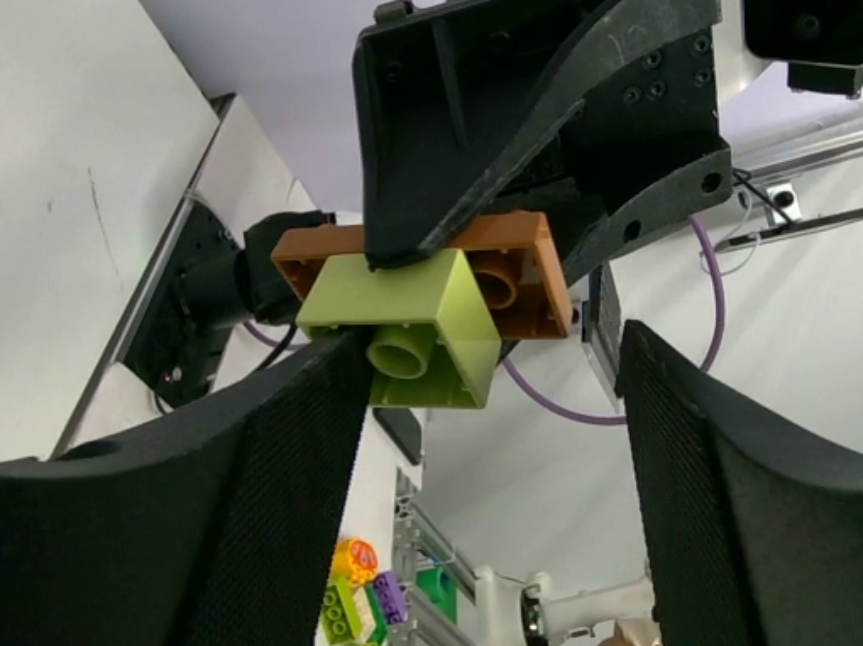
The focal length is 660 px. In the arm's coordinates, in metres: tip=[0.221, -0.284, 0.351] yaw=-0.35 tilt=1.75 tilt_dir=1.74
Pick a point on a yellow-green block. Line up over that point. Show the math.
Yellow-green block: at (432, 350)
Spot straight below the gripper: (492, 327)
Gap right in the image ≈ -0.006 m
Gap up in the image ≈ -0.015 m
Image right, in the arm's axes = (cos(yaw), sin(yaw)) = (cos(-0.35), sin(-0.35)) = (0.939, -0.343)
Image up, in the arm's axes = (-sin(yaw), cos(yaw)) = (0.343, 0.939)
Move = gap right × image right + gap up × image up = -0.006 × (0.939, -0.343) + (-0.015) × (0.343, 0.939) = (-0.011, -0.012) m
Target = tip + move = (0.221, -0.284) + (-0.011, -0.012) = (0.210, -0.296) m
Distance to move = √((-0.011)² + (-0.012)²) = 0.016 m
Lined up already (within 0.02 m)? 0.016 < 0.02, so yes
